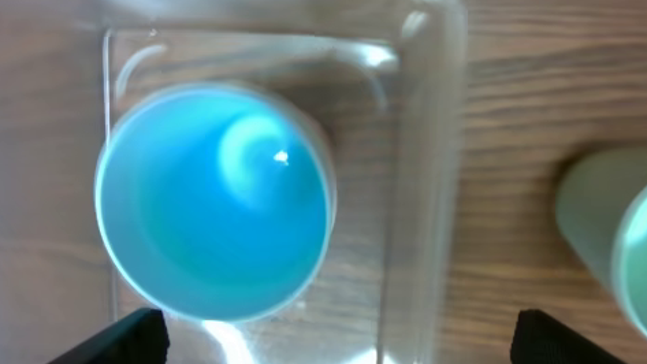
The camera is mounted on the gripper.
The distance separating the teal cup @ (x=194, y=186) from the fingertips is 4.4 inches.
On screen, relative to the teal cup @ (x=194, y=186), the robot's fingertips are lower.
